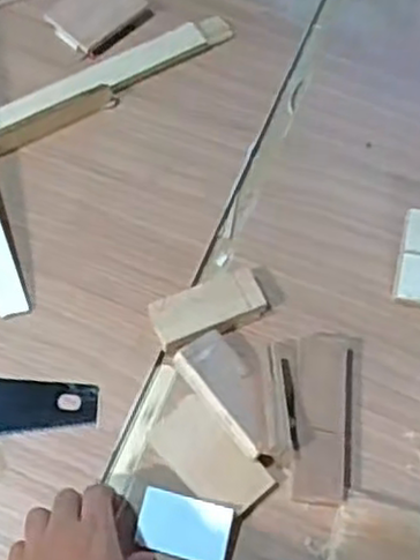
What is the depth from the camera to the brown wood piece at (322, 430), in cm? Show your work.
Edge pixels: (326, 335), (319, 504)
True size across the view ~ 13.5 cm
Apparent size = sqrt((326 - 319)**2 + (504 - 335)**2) = 169 px
Focal length ~ 800 px
Distance from the camera = focal length * true size / apparent size = 800 * 13.5 / 169 = 63.9 cm
